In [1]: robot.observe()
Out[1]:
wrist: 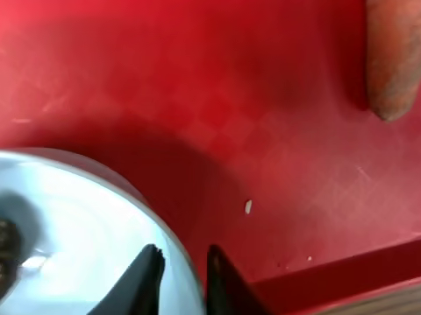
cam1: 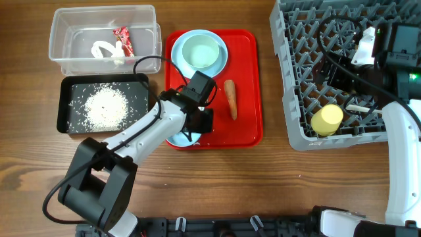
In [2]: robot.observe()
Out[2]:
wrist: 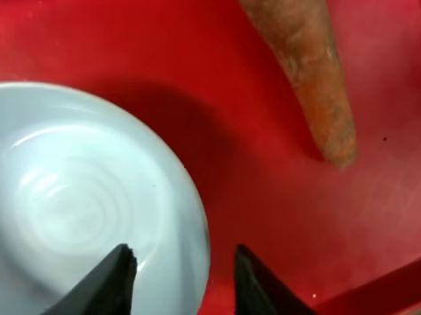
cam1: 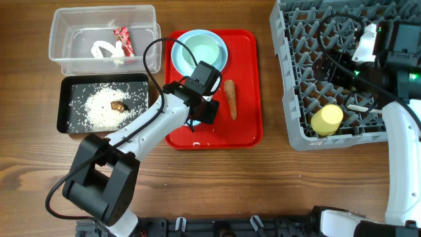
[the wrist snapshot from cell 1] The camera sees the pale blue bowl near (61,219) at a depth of 11.3 centimetres.
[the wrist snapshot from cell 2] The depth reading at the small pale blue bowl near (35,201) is 12.0 centimetres.
